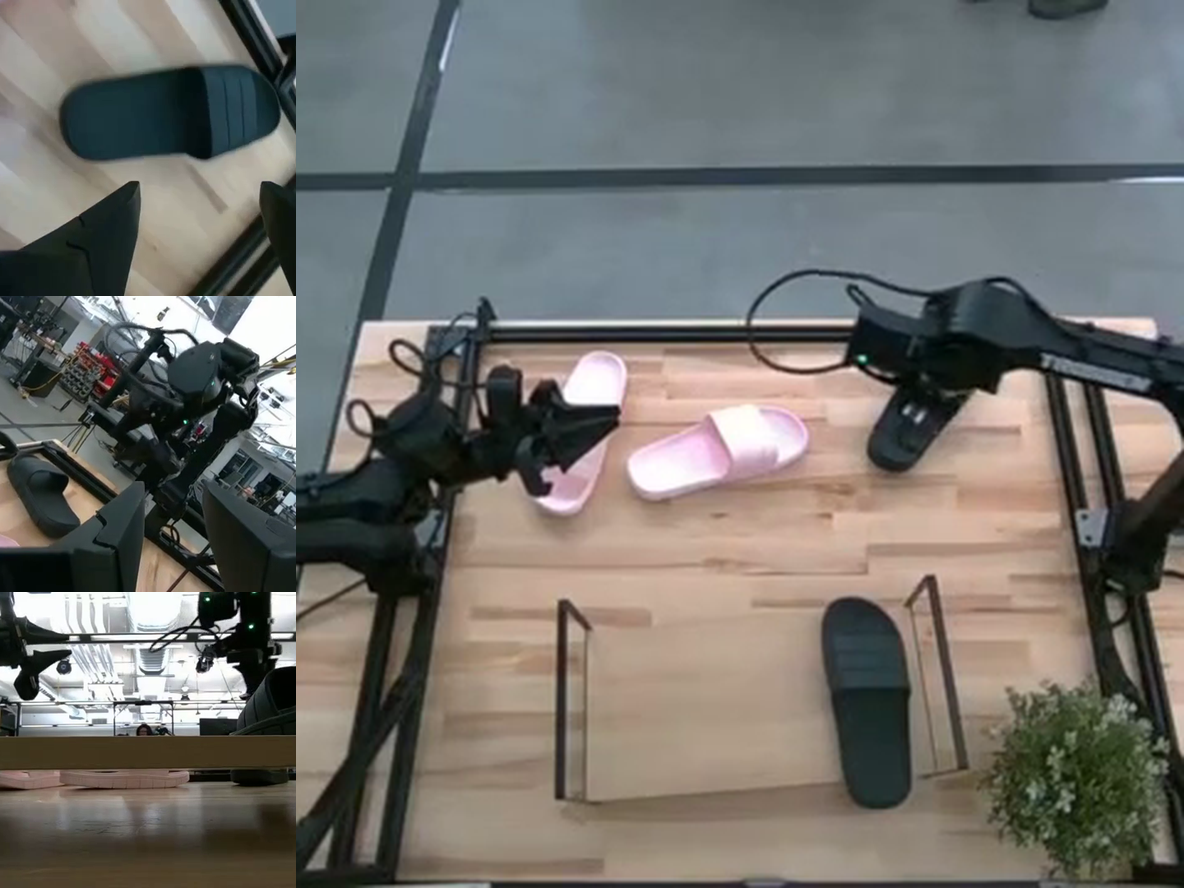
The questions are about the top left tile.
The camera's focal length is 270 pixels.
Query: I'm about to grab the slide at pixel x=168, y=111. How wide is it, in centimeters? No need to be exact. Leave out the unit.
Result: 8
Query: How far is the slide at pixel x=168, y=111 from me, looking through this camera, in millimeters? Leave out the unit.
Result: 265
